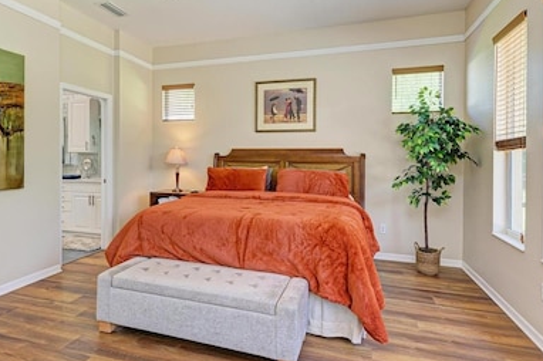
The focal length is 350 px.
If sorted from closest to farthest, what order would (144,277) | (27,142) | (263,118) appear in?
(144,277)
(27,142)
(263,118)

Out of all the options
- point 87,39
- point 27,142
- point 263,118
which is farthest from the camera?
point 263,118

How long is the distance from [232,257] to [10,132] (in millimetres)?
2408

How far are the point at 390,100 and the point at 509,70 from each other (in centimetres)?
144

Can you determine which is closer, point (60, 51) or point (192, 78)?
point (60, 51)

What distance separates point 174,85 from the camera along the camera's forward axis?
5.19 m

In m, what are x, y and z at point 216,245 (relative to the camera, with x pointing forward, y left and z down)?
(2.67, 0.43, 0.48)

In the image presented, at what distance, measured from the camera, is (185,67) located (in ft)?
16.9

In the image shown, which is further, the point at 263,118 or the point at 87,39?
the point at 263,118

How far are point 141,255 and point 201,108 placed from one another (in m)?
2.83

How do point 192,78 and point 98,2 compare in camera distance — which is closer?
point 98,2

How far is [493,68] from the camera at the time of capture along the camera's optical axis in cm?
344

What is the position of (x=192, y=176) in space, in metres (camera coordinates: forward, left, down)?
(5.22, 1.22, -0.07)

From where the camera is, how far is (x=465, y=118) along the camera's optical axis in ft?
14.0

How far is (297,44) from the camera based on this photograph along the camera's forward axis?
15.5ft

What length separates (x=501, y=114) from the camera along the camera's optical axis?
133 inches

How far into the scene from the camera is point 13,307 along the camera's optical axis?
282 cm

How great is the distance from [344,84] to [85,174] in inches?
172

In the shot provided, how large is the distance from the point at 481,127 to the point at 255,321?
3108 millimetres

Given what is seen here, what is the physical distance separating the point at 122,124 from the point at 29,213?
68.2 inches

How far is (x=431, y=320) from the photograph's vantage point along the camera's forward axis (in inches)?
116

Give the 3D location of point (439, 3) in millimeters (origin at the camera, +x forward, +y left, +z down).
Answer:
(4002, -1842, -1984)

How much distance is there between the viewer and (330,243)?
2.51 metres
